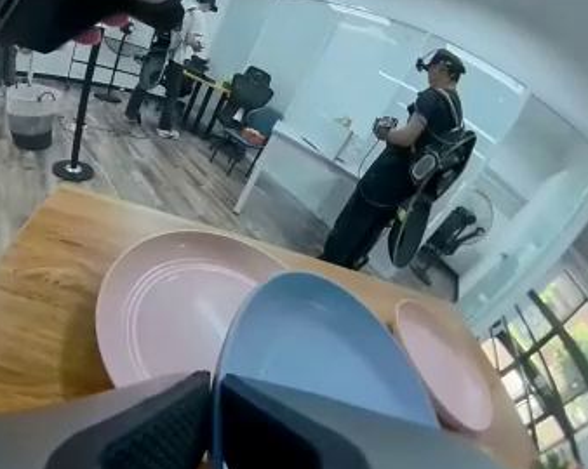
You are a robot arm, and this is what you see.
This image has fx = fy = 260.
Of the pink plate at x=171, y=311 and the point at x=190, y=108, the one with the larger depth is the point at x=190, y=108.
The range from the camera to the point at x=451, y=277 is 4.93m.
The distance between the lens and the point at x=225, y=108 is 3.05m.
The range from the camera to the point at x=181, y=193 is 1.93m.
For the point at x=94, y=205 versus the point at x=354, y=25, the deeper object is the point at x=354, y=25.
